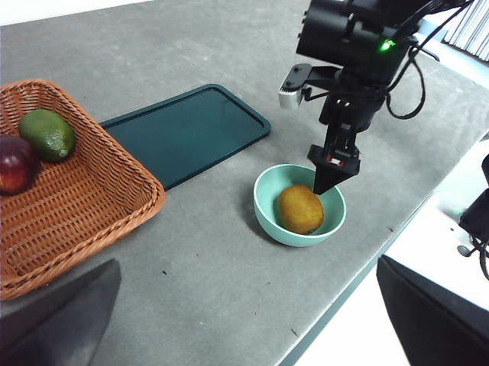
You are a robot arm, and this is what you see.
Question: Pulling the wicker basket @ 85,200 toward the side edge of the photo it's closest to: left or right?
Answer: left

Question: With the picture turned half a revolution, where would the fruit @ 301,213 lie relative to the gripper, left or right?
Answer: left

